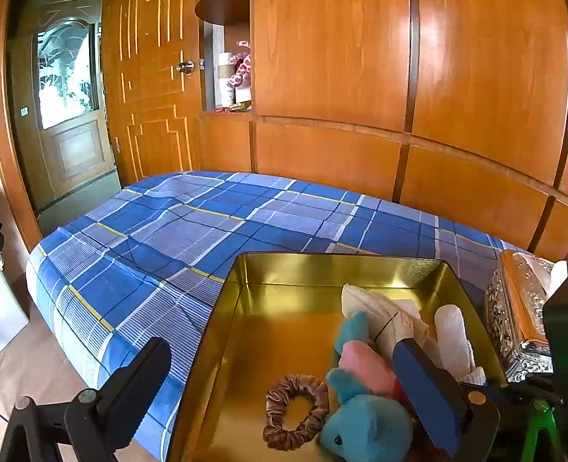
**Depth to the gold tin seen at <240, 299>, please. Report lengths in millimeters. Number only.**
316

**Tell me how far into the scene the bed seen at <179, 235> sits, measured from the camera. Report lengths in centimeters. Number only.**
46.0

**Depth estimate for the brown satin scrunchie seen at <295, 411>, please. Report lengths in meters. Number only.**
0.197

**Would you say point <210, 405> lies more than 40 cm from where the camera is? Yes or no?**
no

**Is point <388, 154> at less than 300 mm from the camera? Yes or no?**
no

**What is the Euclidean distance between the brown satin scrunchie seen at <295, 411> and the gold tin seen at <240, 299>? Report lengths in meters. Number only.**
0.154

